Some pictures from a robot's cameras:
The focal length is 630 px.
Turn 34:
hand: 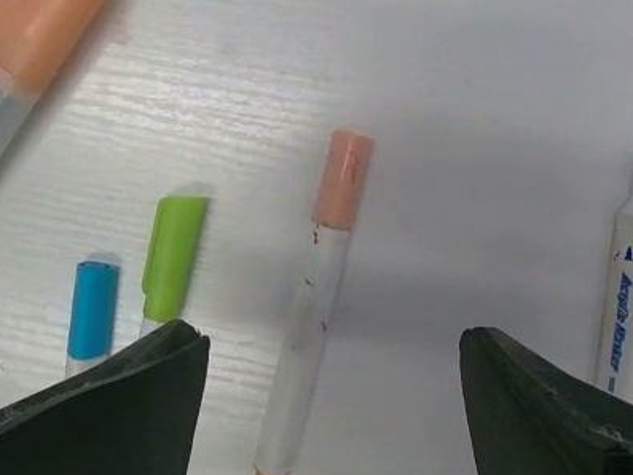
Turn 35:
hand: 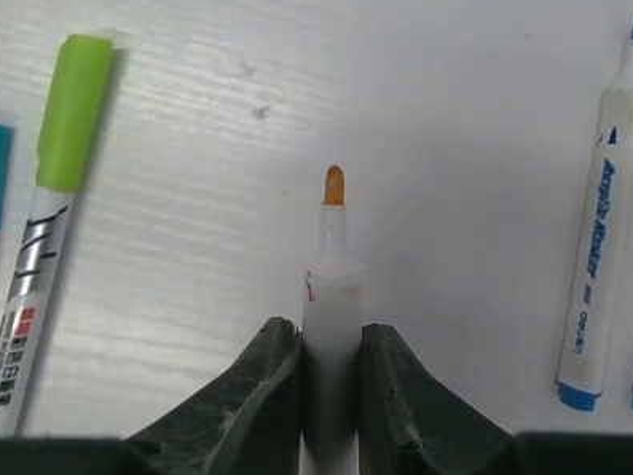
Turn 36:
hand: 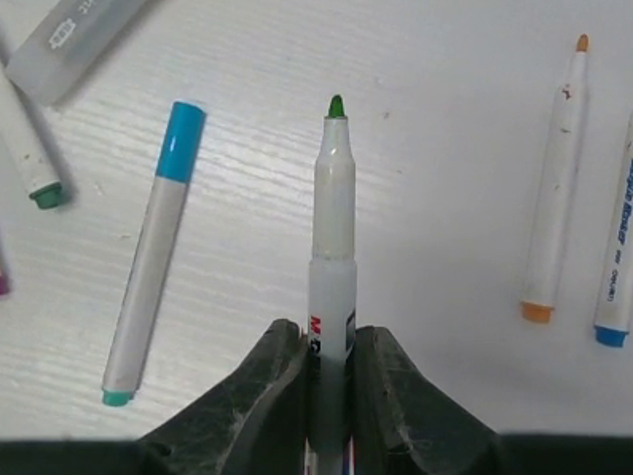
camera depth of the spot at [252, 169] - 9.9 inches
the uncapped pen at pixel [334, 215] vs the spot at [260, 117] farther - the spot at [260, 117]
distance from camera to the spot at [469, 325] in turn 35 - 7.2 inches
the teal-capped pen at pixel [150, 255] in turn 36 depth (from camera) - 9.8 inches
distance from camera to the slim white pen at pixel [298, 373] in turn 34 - 8.3 inches
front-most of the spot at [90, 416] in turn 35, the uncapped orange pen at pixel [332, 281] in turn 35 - the uncapped orange pen at pixel [332, 281] in turn 35
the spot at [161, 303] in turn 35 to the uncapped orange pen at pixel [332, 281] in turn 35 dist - 2.8 inches
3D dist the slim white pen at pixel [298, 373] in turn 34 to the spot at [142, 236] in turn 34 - 2.7 inches
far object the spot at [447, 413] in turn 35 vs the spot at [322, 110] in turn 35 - the spot at [322, 110] in turn 35
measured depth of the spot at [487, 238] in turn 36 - 9.7 inches
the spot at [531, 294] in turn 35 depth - 7.2 inches
